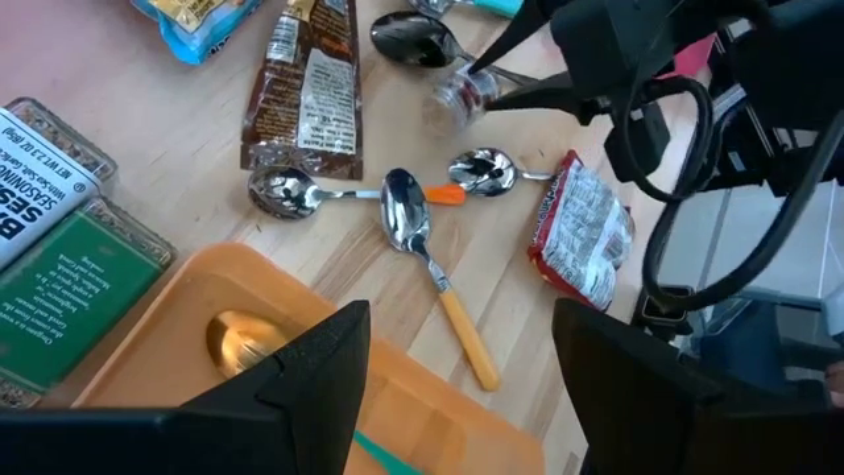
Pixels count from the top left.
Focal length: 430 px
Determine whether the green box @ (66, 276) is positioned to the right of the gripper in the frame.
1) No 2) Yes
1)

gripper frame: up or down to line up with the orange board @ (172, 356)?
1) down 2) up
1)

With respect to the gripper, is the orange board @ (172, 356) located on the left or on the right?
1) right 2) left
2)

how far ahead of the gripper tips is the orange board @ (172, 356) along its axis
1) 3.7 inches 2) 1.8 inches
1)

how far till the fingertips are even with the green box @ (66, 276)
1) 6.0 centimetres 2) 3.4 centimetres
1)

